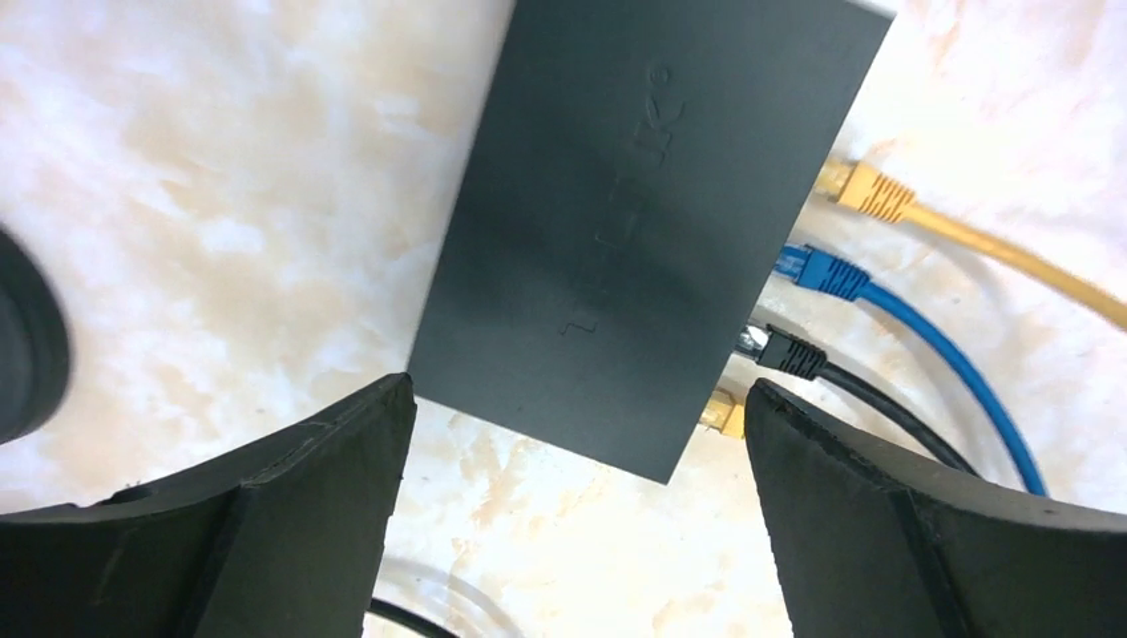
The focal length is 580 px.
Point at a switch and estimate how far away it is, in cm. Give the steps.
Pixel: (639, 226)
Opposite edges: (473, 139), (779, 251)
Span in pixels = √((779 - 473)² + (251 - 139)²) = 326 px
Actual span ≈ 9.8 cm
Distance from the camera = focal length · actual span / span in pixels = 580 · 9.8 / 326 = 17.4 cm
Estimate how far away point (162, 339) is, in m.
0.227
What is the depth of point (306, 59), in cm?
19.1
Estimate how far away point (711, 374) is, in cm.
18.7
